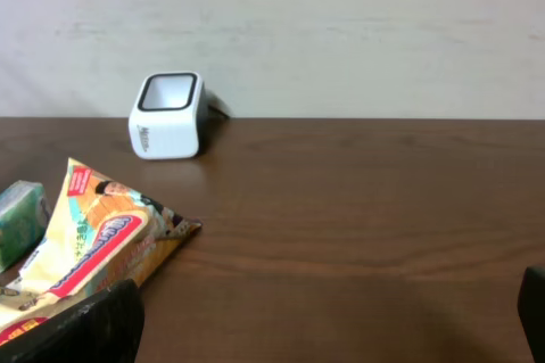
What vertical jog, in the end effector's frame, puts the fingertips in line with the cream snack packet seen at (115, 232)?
It's 8.8 cm down.
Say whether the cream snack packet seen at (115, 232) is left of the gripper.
Yes
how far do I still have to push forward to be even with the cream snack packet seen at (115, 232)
16.6 cm or so.
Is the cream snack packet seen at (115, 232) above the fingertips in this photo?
Yes.
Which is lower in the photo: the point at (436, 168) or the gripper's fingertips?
In the photo, the gripper's fingertips appear lower than the point at (436, 168).
